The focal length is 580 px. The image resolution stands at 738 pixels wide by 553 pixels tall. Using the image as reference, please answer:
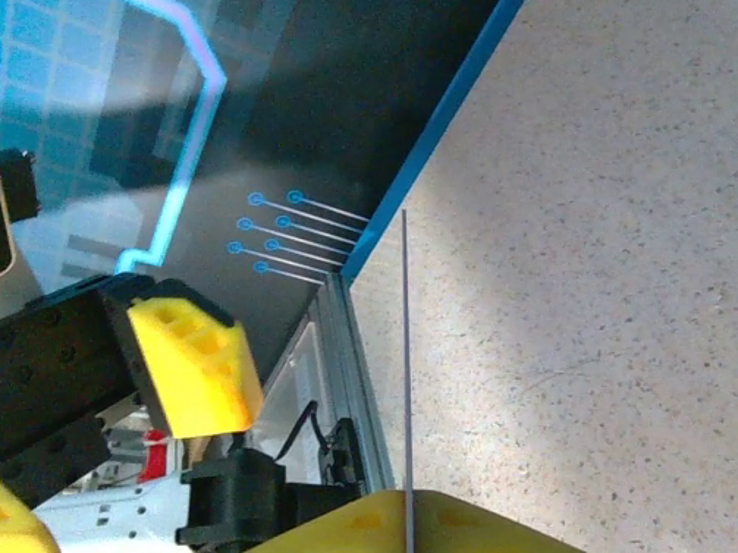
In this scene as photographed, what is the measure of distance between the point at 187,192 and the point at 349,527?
1.985 feet

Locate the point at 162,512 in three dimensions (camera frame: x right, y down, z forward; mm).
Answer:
(-165, 188, 456)

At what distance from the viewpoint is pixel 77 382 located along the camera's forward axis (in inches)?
8.78

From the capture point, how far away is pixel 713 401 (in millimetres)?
260

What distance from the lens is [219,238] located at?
68.3 centimetres

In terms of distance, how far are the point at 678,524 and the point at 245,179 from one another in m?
0.521

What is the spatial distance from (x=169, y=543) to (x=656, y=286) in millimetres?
397

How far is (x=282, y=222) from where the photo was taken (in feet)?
2.239

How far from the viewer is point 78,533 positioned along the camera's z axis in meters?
0.447

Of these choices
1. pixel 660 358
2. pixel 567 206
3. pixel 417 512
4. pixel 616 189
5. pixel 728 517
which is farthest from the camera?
pixel 567 206

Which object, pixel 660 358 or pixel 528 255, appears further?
pixel 528 255

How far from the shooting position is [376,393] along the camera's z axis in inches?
21.91

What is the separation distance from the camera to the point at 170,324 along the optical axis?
0.691ft

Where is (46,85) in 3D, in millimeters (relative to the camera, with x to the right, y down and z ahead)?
(-290, -171, 540)

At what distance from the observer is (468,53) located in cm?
58.2

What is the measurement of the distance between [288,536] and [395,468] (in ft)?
1.450

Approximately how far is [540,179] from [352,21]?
0.823 feet

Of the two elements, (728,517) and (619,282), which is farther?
(619,282)

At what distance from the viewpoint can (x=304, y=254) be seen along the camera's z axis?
721mm

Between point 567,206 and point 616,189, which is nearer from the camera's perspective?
point 616,189

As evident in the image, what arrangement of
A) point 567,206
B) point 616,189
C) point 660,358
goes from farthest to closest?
point 567,206, point 616,189, point 660,358

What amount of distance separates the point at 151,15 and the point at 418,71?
0.249 metres

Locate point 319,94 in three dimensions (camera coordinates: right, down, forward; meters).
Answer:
(-0.049, -0.181, 0.585)
